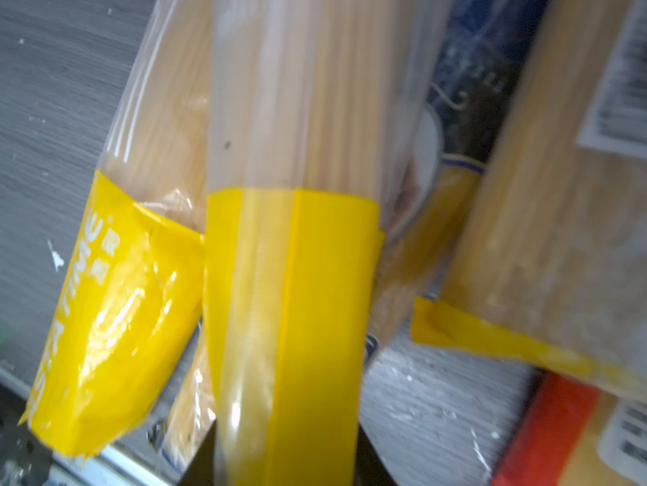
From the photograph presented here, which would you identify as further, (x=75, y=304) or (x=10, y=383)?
(x=10, y=383)

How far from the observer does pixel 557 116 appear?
0.255ft

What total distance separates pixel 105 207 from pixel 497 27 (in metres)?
0.16

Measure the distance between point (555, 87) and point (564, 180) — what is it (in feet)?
0.07

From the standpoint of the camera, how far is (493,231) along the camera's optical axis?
0.271 ft

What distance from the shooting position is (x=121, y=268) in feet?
0.35

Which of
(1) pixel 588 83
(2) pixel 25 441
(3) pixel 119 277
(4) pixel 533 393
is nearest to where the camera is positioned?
(1) pixel 588 83

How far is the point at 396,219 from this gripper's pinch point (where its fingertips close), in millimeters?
72

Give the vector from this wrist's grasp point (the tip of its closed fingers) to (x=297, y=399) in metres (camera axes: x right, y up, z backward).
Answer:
(0.009, 0.024, 0.043)

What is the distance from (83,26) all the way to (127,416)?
0.674 ft

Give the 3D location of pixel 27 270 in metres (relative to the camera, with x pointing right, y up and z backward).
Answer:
(-0.208, -0.018, -0.164)

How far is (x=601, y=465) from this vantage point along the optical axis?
11.1 centimetres

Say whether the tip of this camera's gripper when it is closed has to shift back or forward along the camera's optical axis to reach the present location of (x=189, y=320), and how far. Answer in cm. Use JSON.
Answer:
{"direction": "forward", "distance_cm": 3.4}

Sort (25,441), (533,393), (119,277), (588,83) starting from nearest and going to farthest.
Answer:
(588,83)
(119,277)
(533,393)
(25,441)

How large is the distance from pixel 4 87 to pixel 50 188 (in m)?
0.07

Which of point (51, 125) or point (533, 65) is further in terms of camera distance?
point (51, 125)

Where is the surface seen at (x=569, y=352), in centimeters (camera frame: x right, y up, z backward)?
(6.3, -2.7, -8.0)

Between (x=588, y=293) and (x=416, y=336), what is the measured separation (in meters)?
0.04

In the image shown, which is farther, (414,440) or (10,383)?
(10,383)

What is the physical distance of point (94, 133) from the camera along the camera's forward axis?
0.14 meters

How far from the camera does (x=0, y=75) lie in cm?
14.8

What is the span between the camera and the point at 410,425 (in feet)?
0.47

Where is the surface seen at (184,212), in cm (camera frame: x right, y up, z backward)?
(-6.0, 1.2, -11.0)

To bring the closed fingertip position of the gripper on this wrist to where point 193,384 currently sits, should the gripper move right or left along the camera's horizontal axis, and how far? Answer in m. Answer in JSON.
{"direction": "left", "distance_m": 0.050}

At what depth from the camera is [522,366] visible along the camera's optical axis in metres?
0.14

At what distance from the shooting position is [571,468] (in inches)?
4.58

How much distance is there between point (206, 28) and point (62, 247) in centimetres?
16.0
